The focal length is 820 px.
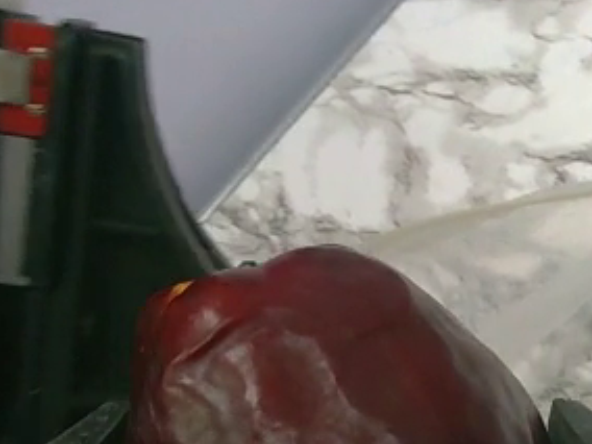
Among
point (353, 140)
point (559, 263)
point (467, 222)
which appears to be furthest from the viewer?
point (353, 140)

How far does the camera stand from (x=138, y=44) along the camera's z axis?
168 mm

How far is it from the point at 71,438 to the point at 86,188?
0.058 metres

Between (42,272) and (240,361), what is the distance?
2.67 inches

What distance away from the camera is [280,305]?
114mm

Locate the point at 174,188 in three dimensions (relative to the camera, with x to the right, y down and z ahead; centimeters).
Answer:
(-2.6, -0.7, 18.3)

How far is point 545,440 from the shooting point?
12.2 centimetres

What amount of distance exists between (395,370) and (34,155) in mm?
86

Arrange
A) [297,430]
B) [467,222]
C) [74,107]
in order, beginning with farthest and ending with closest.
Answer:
[467,222]
[74,107]
[297,430]

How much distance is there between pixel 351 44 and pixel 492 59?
144 mm

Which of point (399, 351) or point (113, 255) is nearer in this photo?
point (399, 351)

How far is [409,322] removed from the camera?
4.52 inches

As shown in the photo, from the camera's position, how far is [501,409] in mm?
113

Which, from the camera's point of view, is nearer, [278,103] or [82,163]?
[82,163]

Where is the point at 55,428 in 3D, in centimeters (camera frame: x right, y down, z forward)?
(-5.0, 4.3, 17.1)

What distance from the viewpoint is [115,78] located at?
0.167 meters

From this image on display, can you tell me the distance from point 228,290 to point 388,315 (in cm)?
2.3

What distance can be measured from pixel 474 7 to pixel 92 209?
20.36 inches

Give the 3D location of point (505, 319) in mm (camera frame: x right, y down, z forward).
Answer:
(119, 56, 455)

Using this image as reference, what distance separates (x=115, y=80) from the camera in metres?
0.167

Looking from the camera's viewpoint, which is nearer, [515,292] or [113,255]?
[113,255]

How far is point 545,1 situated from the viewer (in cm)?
59.3

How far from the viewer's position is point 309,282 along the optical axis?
0.388 feet
